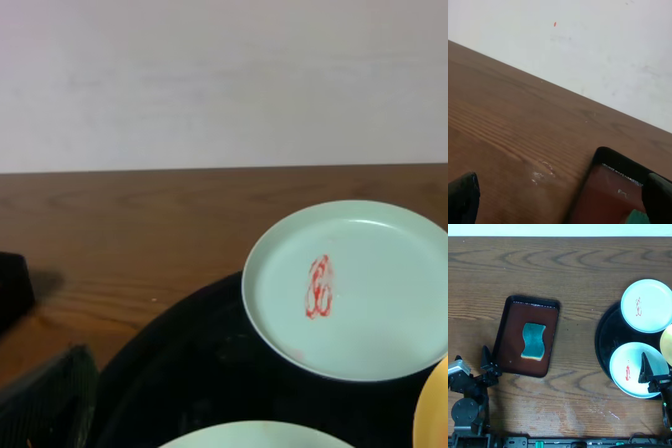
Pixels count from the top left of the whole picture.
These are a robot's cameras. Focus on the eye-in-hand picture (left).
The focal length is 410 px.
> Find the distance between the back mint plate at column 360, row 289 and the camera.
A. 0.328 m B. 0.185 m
A. 0.328 m
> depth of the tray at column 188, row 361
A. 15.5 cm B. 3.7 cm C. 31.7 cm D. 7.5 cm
C. 31.7 cm
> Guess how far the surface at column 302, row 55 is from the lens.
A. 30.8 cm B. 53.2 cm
B. 53.2 cm
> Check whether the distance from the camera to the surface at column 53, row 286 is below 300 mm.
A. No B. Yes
A. No
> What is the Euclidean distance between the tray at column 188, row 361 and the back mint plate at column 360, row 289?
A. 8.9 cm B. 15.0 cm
B. 15.0 cm
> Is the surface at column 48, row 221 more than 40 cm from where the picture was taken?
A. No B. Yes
B. Yes
